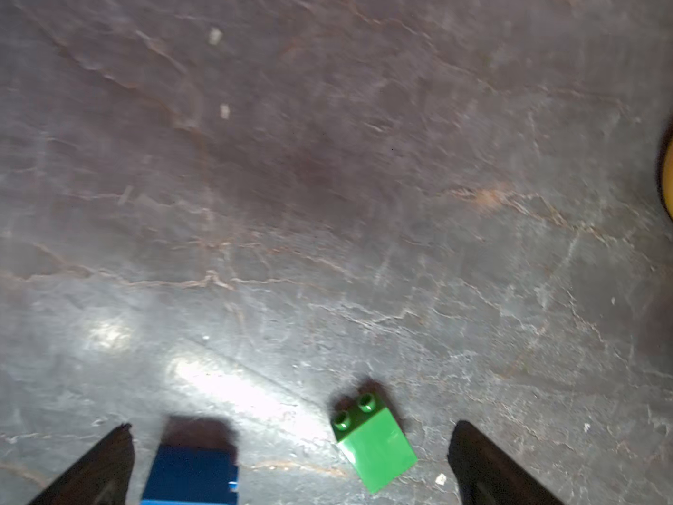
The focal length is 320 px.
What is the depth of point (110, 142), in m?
0.14
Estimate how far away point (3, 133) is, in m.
0.14
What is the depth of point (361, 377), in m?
0.18
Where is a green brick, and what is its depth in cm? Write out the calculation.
Position in the image: (373, 443)
Opposite edges: (347, 458), (397, 424)
Apparent size = √((397 − 347)² + (458 − 424)²) = 60 px
Real size ≈ 3.1 cm
Depth = focal length × real size ÷ apparent size = 320 × 3.1 ÷ 60 = 16.5 cm
